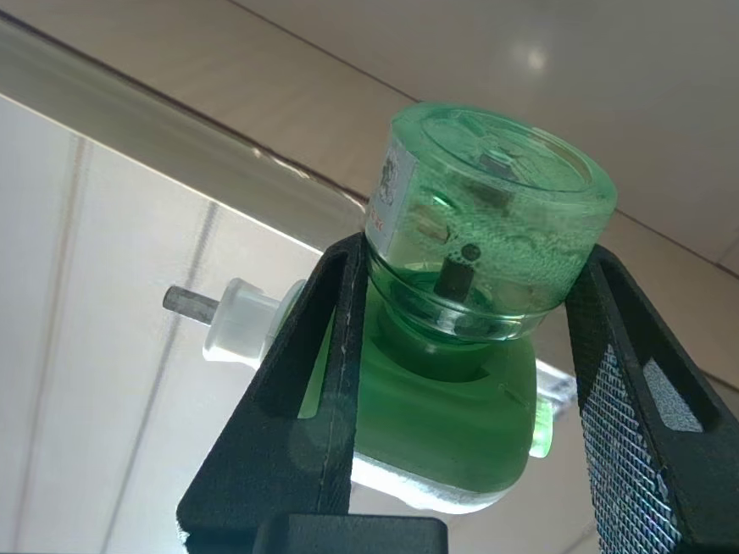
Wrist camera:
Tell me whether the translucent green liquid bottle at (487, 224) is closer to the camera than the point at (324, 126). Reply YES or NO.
YES
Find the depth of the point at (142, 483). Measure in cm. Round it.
Approximately 70 cm.
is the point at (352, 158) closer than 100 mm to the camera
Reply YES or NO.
NO
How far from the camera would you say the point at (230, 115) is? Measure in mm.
Close to 223 mm.
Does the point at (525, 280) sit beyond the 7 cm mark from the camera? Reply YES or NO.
YES
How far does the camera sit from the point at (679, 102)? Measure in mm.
I'd estimate 309 mm.
